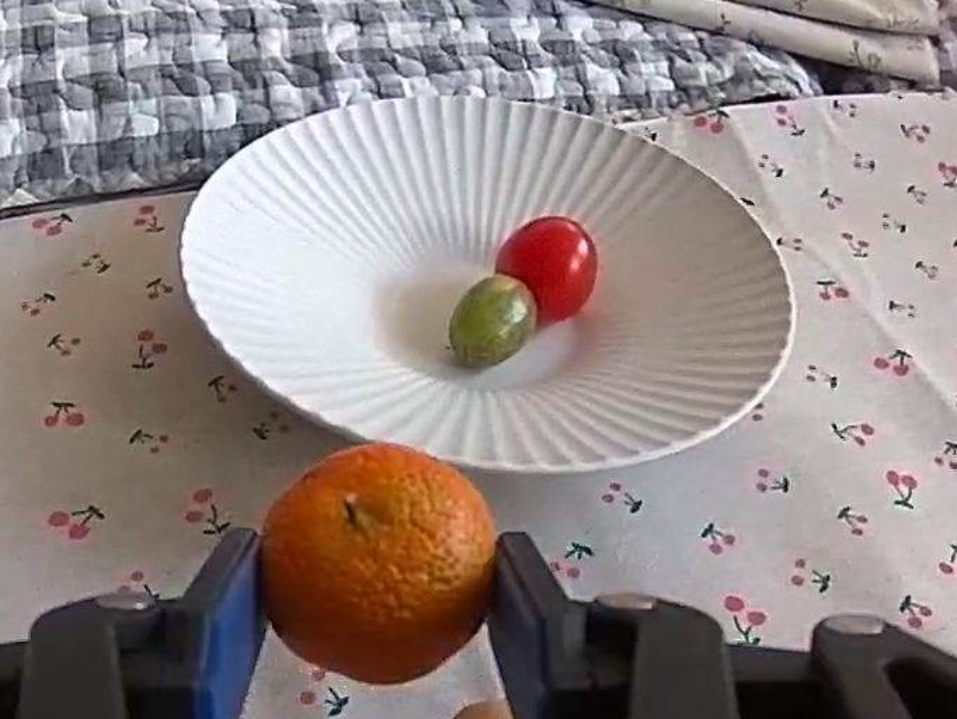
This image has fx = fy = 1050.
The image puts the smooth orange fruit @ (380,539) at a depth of 5.4 inches.
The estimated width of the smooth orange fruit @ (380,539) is 1.3 inches.
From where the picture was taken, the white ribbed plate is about 15.6 inches away.
